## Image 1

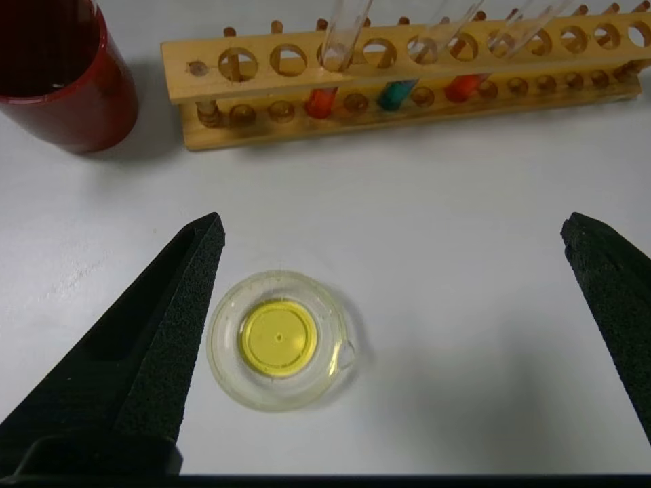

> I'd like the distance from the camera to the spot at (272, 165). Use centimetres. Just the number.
34.7
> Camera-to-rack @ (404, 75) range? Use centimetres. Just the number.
27.8
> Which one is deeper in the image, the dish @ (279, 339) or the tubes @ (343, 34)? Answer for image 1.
dish
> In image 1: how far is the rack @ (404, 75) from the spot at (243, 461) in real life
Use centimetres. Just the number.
28.2
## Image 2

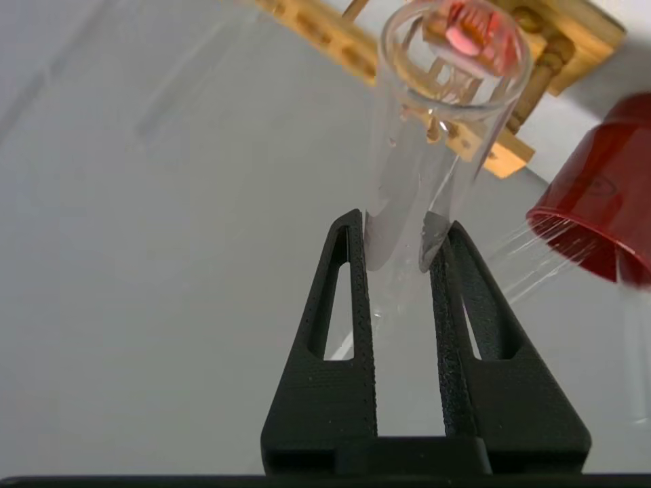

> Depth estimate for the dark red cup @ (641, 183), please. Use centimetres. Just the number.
21.2
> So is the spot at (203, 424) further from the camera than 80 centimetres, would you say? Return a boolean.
false
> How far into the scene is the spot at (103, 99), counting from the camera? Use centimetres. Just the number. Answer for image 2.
45.5
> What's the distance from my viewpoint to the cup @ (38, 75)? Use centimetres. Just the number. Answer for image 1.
29.6
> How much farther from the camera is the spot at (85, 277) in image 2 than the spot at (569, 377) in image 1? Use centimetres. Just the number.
11.3
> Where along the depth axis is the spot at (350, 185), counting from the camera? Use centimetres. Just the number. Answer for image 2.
44.0
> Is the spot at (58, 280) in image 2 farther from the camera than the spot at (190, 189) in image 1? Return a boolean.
true
